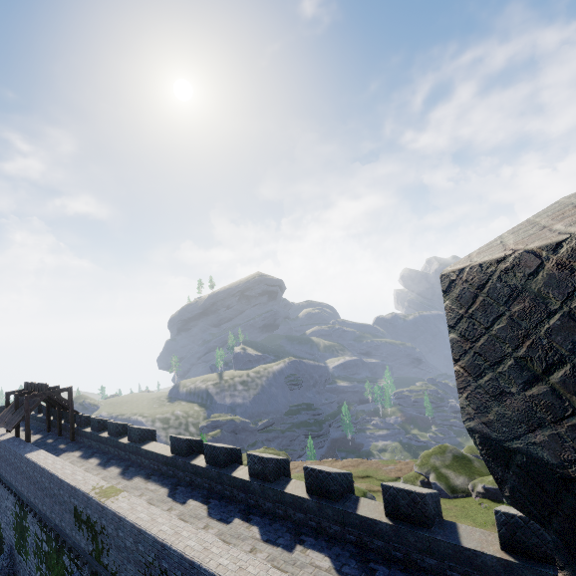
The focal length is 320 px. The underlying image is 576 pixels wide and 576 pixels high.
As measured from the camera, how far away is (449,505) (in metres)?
37.1

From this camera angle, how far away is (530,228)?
7.15ft

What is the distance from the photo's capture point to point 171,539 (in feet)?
32.2

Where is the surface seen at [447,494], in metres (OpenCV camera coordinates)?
(19.51, 25.35, 39.03)

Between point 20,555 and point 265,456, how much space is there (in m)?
23.5

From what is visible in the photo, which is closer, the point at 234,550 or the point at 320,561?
the point at 234,550

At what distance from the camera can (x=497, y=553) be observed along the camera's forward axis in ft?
26.0

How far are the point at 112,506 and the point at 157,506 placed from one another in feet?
7.28

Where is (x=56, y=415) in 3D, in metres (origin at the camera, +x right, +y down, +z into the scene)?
(-21.19, 11.64, 28.45)

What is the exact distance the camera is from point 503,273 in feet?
6.27

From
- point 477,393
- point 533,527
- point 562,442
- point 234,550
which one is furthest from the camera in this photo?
point 234,550

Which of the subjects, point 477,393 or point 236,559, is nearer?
point 477,393

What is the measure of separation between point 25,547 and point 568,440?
106 feet

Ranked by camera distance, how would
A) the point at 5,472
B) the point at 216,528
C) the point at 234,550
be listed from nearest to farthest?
the point at 234,550, the point at 216,528, the point at 5,472

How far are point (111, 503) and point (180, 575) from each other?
5095mm

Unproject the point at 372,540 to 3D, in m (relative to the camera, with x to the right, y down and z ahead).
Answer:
(2.59, 7.83, 9.79)

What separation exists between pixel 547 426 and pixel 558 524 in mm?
750

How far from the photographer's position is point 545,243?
165 cm

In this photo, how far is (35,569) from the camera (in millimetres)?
19623

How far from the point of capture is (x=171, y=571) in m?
9.45

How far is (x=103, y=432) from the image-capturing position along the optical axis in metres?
22.8

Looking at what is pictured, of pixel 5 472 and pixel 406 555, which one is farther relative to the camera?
pixel 5 472

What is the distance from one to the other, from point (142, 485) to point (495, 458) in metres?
18.6
